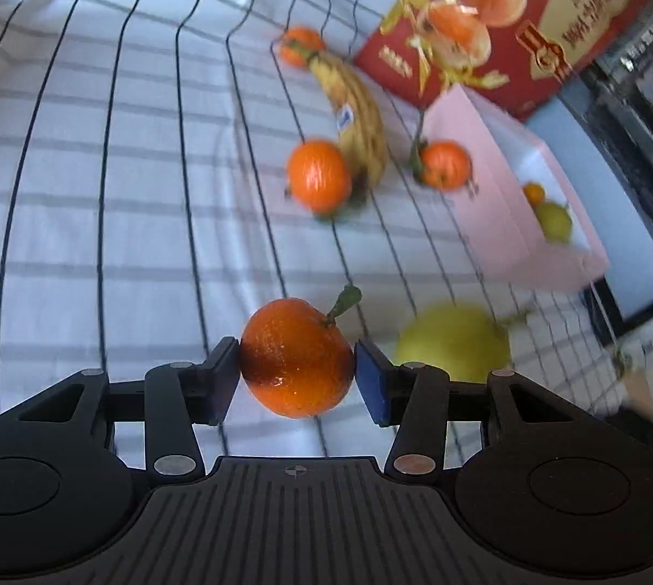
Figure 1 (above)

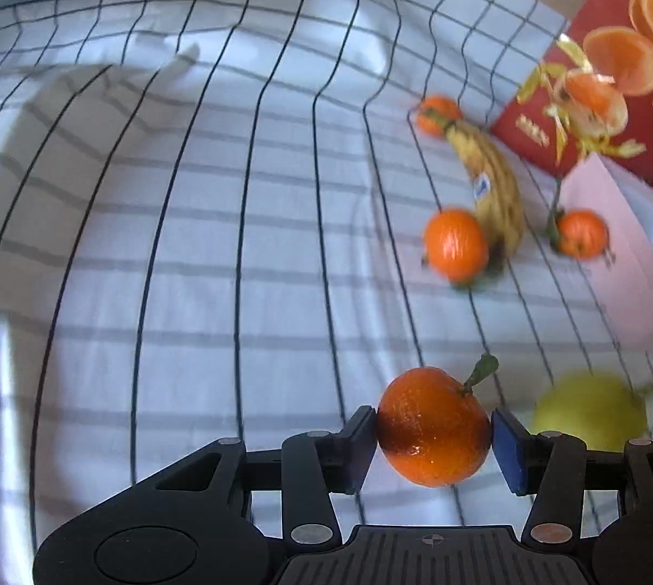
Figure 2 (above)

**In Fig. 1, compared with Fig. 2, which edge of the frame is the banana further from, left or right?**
right

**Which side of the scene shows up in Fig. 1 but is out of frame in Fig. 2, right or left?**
right

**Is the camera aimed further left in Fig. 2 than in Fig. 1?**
yes

